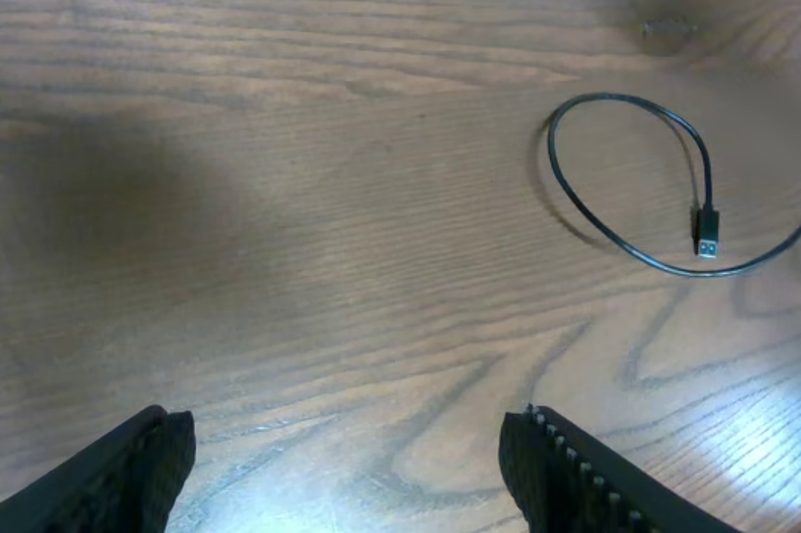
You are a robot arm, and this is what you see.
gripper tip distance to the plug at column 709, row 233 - 0.419 meters
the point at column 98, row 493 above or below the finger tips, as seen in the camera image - below
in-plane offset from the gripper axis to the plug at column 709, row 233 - 0.287 meters to the right, then 0.083 meters down
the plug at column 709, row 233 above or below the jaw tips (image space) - above
